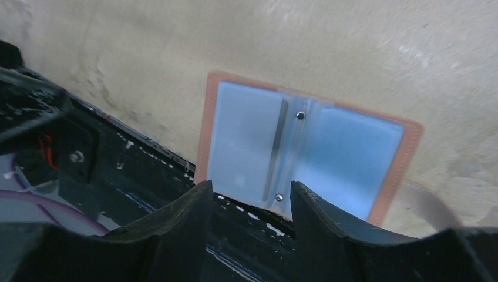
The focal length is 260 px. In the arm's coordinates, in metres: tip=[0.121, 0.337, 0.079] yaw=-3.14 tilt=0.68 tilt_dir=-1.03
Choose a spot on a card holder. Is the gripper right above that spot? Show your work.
Card holder: pixel (282, 136)
Spot straight below the gripper: (279, 161)
Error right in the picture ≈ 0.002 m
Error up in the picture ≈ 0.021 m
Picture right, in the arm's axes = (cos(yaw), sin(yaw)) = (cos(-3.14), sin(-3.14)) = (-1.000, -0.002)
Picture up, in the arm's axes = (-sin(yaw), cos(yaw)) = (0.002, -1.000)
Move = error right * picture right + error up * picture up = 0.002 * (-1.000, -0.002) + 0.021 * (0.002, -1.000) = (-0.002, -0.021) m
New position = tip + move = (0.121, 0.337) + (-0.002, -0.021) = (0.119, 0.316) m
Distance to move = sqrt((-0.002)^2 + (-0.021)^2) = 0.021 m
Lined up (within 0.02 m)? 0.021 >= 0.02, so no
